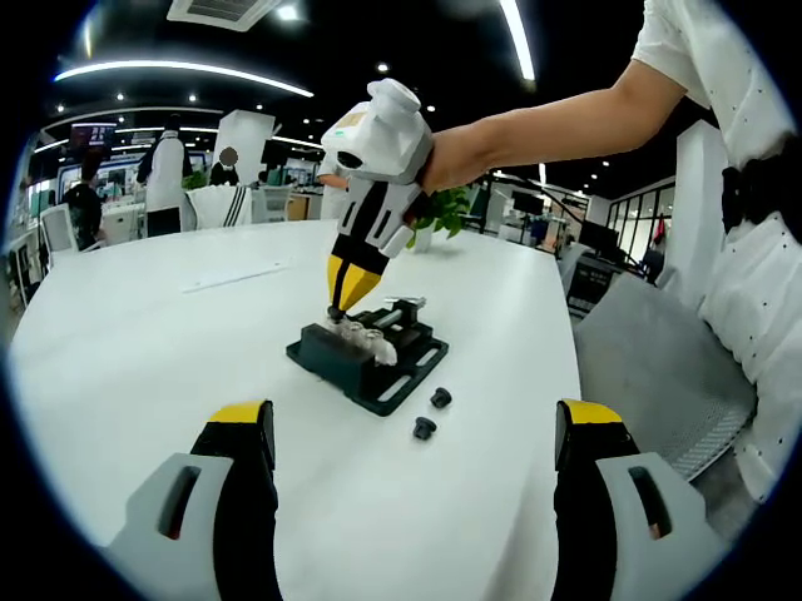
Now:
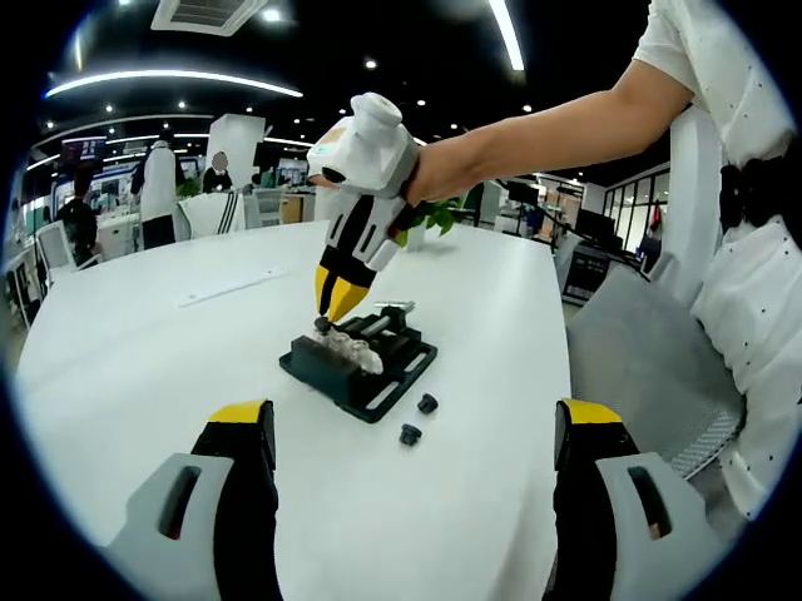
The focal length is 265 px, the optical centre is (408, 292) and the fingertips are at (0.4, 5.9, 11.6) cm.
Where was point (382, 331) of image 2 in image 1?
[393, 325]
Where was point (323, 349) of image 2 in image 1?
[336, 338]
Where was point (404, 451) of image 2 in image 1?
[416, 445]
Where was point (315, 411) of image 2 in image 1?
[323, 402]
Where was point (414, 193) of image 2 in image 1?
[429, 180]
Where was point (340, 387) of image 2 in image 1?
[352, 377]
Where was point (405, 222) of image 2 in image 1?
[419, 211]
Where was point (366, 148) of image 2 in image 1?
[386, 132]
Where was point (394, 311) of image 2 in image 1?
[406, 305]
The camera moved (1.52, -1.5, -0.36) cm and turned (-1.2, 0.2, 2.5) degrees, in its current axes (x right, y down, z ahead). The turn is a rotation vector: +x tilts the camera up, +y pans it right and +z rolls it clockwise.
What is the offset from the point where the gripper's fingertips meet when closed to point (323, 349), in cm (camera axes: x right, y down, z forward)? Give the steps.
Match in image 1: (336, 338)
Lens distortion: too large to triangulate
Estimated depth ≈ 25.0 cm
Right of the camera ≈ -8.4 cm
Down from the camera ≈ 5.7 cm
Offset = (right, down, depth) − fingertips = (-8.4, 5.7, 25.0) − (0.4, 5.9, 11.6) = (-8.8, -0.2, 13.4) cm
Would closing now pinch that exact spot? no
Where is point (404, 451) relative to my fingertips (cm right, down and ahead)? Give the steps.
Match in image 1: (416, 445)
Lens distortion: too large to triangulate
Estimated depth ≈ 19.9 cm
Right of the camera ≈ -0.3 cm
Down from the camera ≈ 13.7 cm
Offset = (right, down, depth) − fingertips = (-0.3, 13.7, 19.9) − (0.4, 5.9, 11.6) = (-0.7, 7.8, 8.3) cm
Would closing now pinch that exact spot? no
